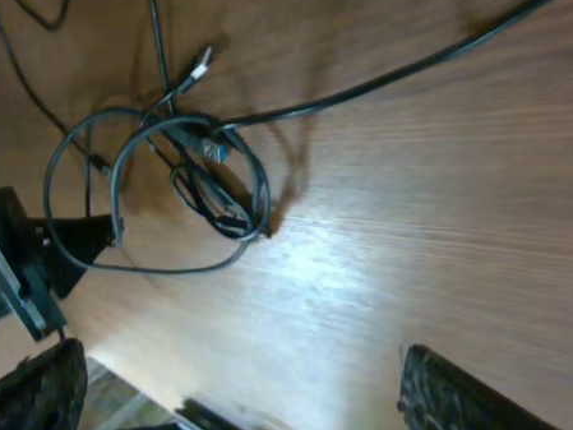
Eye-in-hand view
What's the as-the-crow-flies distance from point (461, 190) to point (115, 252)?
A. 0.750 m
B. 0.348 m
B. 0.348 m
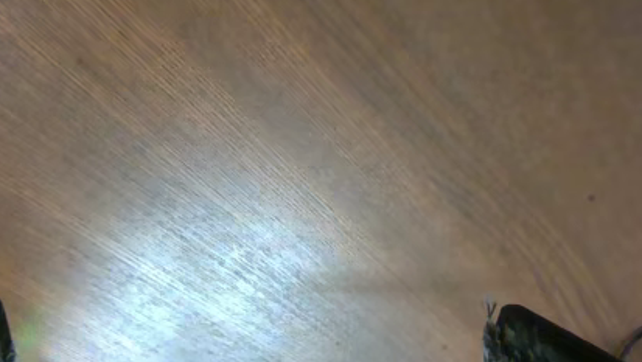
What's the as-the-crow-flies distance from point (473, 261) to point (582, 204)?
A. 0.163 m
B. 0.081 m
B. 0.081 m
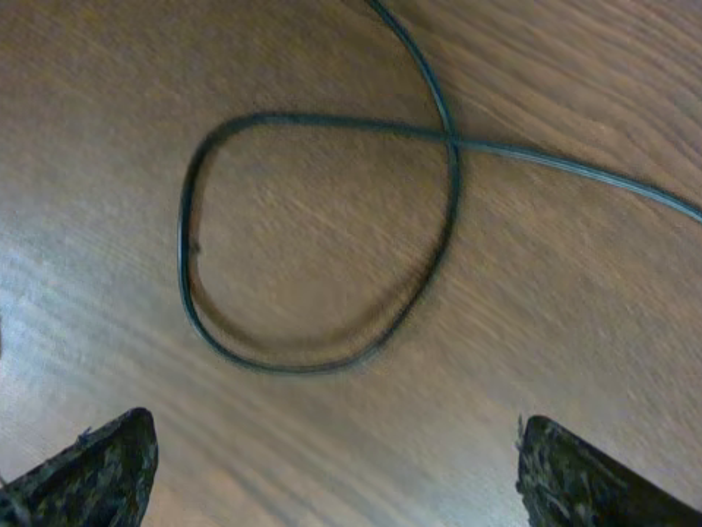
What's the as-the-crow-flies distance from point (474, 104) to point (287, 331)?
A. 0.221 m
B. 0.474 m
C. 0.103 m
C. 0.103 m
